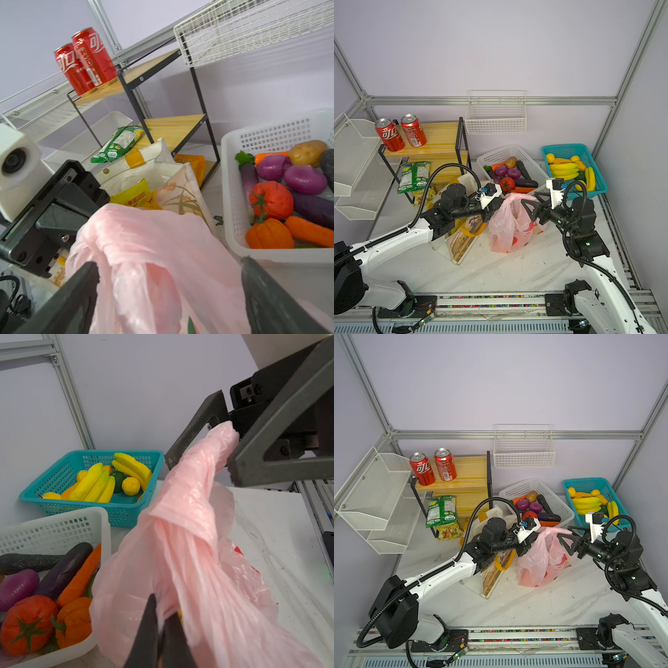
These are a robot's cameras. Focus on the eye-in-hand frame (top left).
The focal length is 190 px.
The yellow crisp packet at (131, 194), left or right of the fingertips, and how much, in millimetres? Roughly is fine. 67 to the left
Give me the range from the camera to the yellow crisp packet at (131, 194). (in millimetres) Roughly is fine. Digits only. 375
